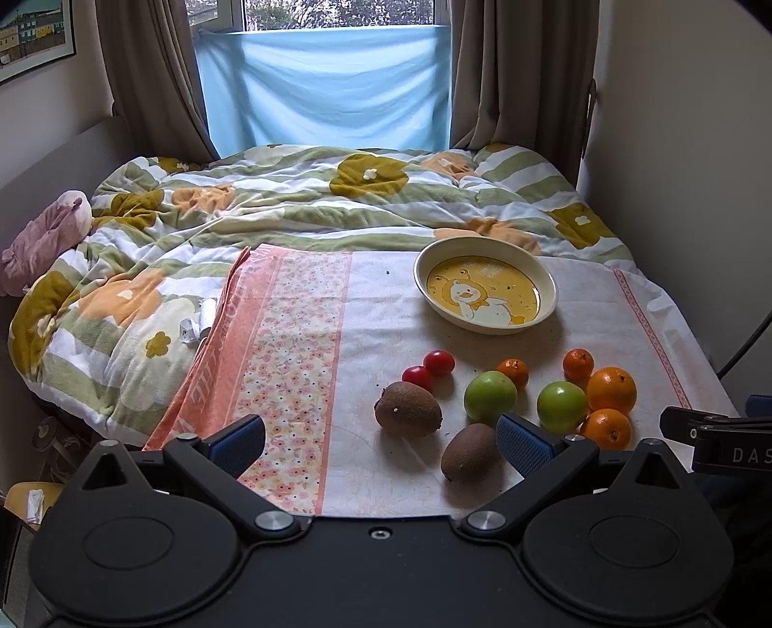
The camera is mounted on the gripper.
1. How far from the camera would you say the patterned quilt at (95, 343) is? In inches, please.
24.8 in
2. Edge to edge, how wide is the brown kiwi at (408, 410)? In inches, please.
2.4 in
